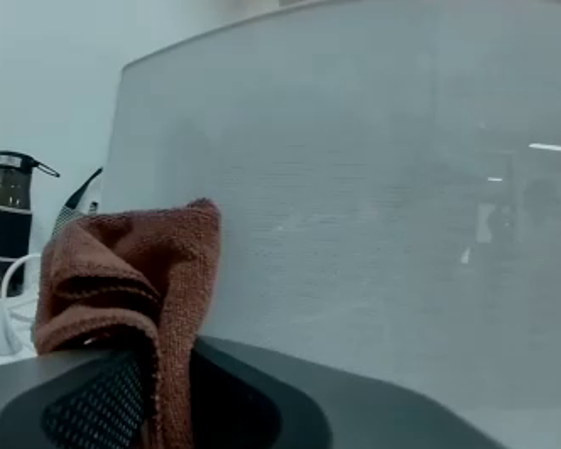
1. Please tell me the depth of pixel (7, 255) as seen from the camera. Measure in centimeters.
24.3
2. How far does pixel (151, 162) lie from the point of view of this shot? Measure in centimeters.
11.8
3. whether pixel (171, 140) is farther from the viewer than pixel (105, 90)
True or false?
false
